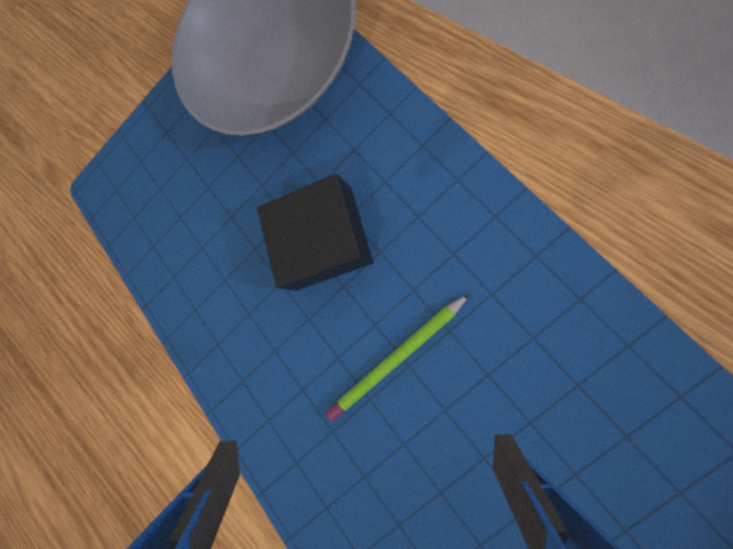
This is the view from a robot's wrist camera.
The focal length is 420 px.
As seen in the photo, which lies farther from the camera: the bowl at pixel x=262, y=43 or the pen at pixel x=395, y=359? bowl
Estimate the camera's range to the block at pixel x=314, y=235. (Unit: cm) Roughly is fine. 28
What's the depth of the surface at x=429, y=531 in this frame (cm)? Roughly is fine. 27
